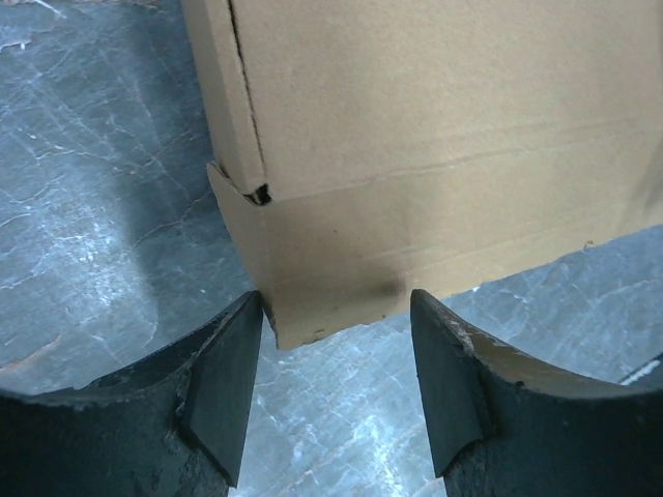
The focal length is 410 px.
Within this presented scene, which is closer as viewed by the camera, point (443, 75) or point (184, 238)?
point (443, 75)

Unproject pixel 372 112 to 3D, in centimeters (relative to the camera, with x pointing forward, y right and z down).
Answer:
(11.5, 1.0, -3.9)

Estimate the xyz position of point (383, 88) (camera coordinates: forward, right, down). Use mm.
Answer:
(114, 13, -45)

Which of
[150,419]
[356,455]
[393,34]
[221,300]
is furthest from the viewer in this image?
[356,455]

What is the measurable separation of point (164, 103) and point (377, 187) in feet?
0.298

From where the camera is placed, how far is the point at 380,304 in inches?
5.83

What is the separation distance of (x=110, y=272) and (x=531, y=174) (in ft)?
0.535

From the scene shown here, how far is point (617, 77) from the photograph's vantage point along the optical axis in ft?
0.490

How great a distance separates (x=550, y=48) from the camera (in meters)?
0.134

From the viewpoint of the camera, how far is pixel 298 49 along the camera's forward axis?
0.104m

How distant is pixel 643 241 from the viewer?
0.907 ft

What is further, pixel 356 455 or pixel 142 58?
pixel 356 455

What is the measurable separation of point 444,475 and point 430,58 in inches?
4.51

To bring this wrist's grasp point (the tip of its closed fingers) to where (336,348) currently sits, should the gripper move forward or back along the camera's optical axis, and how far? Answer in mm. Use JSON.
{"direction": "forward", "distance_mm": 49}

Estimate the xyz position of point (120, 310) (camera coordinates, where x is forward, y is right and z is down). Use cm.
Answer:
(15.8, -8.6, 2.5)

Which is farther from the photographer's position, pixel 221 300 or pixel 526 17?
pixel 221 300

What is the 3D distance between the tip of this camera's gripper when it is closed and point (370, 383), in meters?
0.081

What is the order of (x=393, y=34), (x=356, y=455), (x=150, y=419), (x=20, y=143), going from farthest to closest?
1. (x=356, y=455)
2. (x=20, y=143)
3. (x=393, y=34)
4. (x=150, y=419)

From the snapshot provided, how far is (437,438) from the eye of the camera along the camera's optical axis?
10.8cm

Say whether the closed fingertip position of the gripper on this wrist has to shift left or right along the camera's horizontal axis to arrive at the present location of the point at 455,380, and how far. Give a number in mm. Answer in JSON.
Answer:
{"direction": "right", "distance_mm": 29}

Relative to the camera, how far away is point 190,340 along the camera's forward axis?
0.099m

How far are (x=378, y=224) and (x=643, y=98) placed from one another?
123mm

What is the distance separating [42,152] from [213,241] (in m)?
0.066

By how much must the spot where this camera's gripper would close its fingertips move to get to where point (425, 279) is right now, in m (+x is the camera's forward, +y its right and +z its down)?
(0.001, 0.035, -0.008)

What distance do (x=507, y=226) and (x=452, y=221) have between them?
0.028 meters

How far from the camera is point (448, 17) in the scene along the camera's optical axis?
11.8 cm

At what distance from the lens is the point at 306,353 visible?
0.192m
